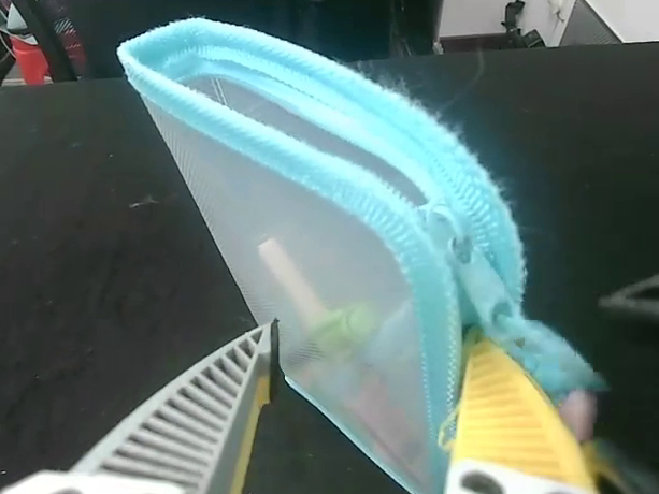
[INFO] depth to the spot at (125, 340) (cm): 33.0
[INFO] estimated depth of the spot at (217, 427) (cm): 9.7
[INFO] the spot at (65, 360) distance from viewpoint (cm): 32.5
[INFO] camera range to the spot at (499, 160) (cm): 41.5
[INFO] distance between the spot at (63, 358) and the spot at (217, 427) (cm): 27.9
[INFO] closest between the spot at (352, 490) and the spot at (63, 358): spot at (352, 490)
